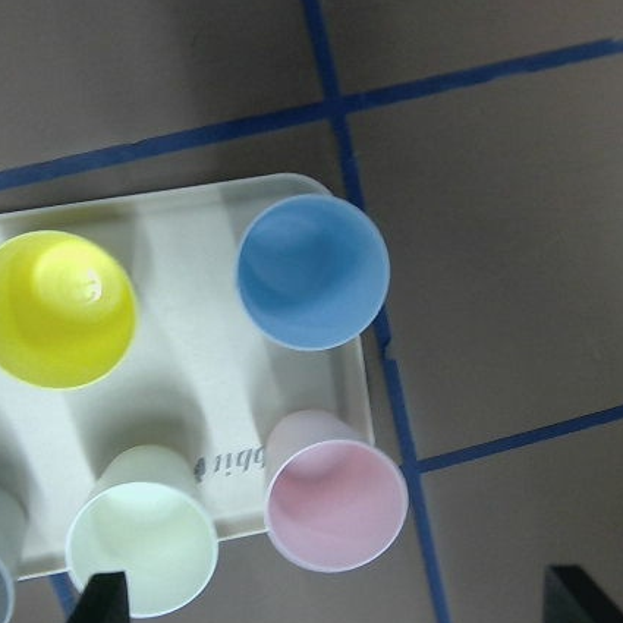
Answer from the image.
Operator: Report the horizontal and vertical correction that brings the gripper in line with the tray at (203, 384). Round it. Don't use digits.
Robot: Six centimetres to the left and zero centimetres up.
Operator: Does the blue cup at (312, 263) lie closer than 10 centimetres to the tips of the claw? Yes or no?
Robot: No.
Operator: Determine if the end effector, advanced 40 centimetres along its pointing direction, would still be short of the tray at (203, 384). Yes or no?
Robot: No.
